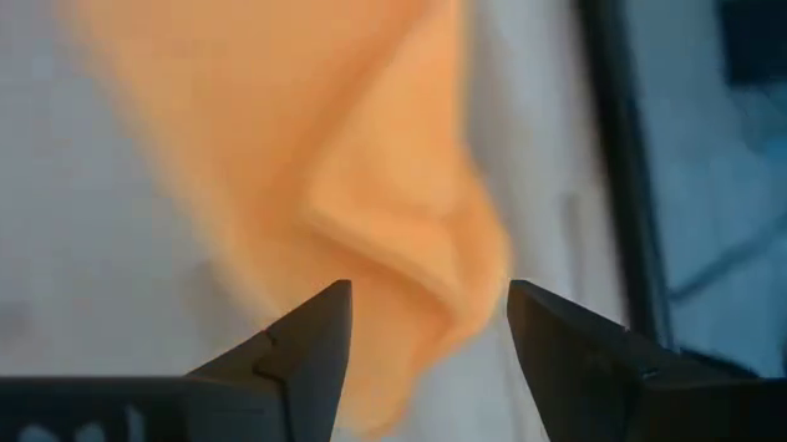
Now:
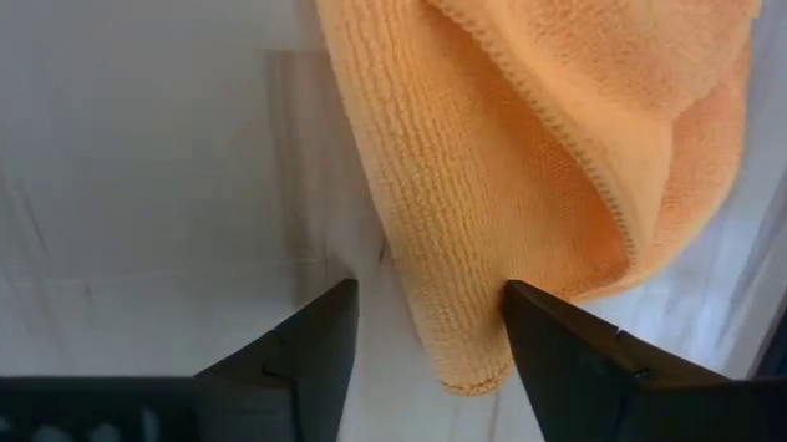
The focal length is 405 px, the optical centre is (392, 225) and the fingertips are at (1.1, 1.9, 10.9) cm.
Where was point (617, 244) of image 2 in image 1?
[443, 316]
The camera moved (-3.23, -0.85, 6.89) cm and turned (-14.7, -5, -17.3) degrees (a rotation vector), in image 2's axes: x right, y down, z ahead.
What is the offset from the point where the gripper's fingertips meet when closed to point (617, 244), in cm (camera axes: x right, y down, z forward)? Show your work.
In image 1: (443, 316)
Lens distortion: small
With the camera's turn undone = (443, 316) rotated by (14.7, 5, 17.3) degrees = (463, 229)
Parallax in x = 463 - 617 = -154 px
Pixels from centre = 463 - 392 = 71 px
Depth = (focal length * move right - pixels from centre * move ahead) / parallax = (405 * (-3.23) - 71 * 6.89) / (-154) = (-1308.15 - 489.19) / (-154) = -1797.34 / (-154) = 11.7 cm
Right of the camera = (x - centre x) * depth / focal length = (617 - 392) * 11.7 / 405 = 6.5 cm
Down from the camera = (y - centre y) * depth / focal length = (244 - 225) * 11.7 / 405 = 0.5 cm
Offset = (right, down, depth) - fingertips = (6.5, 0.5, 11.7) - (1.1, 1.9, 10.9) = (5.4, -1.4, 0.8) cm
Between the fingers? no
